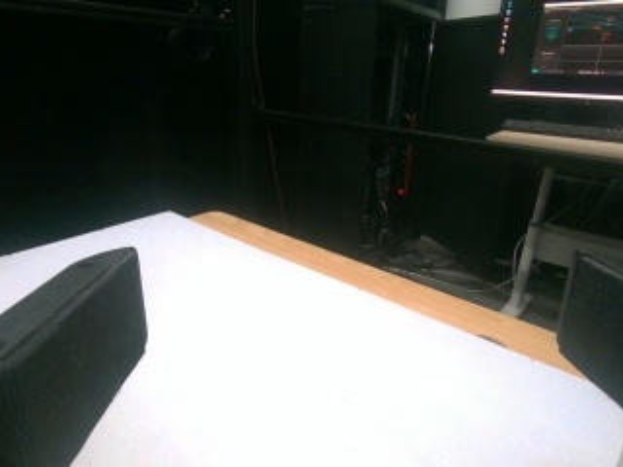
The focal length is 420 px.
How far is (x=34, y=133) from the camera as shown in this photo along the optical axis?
100.0 cm

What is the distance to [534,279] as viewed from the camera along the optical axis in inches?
75.66

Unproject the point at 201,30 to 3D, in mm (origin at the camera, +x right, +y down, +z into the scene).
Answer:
(-339, -627, 1294)

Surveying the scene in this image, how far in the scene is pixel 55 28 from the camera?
987 mm

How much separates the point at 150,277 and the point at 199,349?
164 millimetres

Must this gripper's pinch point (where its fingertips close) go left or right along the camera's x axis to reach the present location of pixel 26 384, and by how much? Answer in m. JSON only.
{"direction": "left", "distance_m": 0.046}

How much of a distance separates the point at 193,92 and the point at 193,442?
122.2 cm

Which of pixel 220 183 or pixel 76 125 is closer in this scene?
pixel 76 125

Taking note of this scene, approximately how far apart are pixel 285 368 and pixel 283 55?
125.7 cm

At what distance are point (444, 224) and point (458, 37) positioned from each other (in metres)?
0.839

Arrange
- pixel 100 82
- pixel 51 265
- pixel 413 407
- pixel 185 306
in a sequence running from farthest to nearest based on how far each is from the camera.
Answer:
pixel 100 82, pixel 51 265, pixel 185 306, pixel 413 407

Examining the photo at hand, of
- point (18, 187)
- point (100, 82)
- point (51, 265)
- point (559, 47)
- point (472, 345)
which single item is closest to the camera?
point (472, 345)

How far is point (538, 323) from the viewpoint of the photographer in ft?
5.505

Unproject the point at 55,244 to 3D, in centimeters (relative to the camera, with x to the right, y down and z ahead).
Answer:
(-36.1, 1.5, 58.9)

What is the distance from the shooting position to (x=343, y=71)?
1.526 metres

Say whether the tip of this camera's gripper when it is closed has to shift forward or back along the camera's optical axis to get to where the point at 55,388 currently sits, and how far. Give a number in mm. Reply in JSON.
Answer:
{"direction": "back", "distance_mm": 49}

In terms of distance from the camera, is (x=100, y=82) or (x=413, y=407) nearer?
(x=413, y=407)

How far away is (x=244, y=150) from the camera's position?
1.445m

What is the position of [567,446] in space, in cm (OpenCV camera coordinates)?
(19.0, 15.8, 31.4)

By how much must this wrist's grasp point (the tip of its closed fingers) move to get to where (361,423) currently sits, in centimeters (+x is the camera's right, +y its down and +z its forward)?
(3.1, 14.0, 21.3)

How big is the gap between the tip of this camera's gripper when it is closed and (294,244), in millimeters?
568

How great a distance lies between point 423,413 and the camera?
0.337m

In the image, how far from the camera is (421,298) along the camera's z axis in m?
0.542

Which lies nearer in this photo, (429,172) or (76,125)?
(76,125)

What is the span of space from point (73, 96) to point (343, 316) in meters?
0.970

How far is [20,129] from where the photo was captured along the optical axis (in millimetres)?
977

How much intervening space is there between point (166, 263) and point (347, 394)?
1.034 feet
